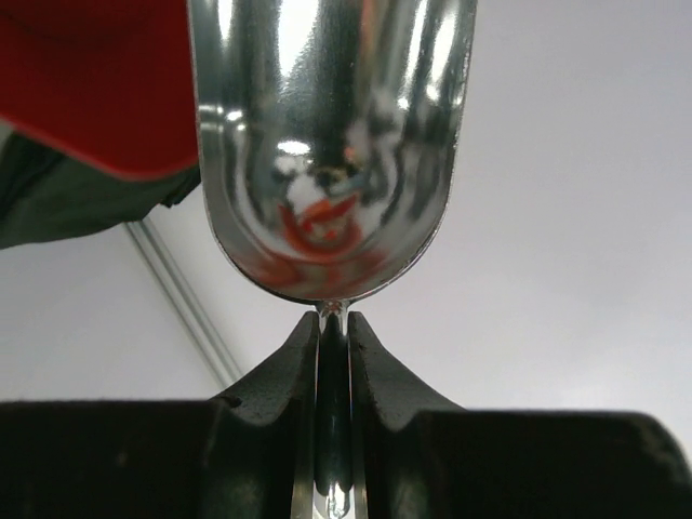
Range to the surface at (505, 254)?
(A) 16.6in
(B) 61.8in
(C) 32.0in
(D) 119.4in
A

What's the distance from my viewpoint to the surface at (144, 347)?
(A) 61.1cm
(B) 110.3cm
A

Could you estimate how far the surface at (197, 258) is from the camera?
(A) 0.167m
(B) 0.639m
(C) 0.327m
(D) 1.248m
B

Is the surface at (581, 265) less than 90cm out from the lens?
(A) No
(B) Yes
B

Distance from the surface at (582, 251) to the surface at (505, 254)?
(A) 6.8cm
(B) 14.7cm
A

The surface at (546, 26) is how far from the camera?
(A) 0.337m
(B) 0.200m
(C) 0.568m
A

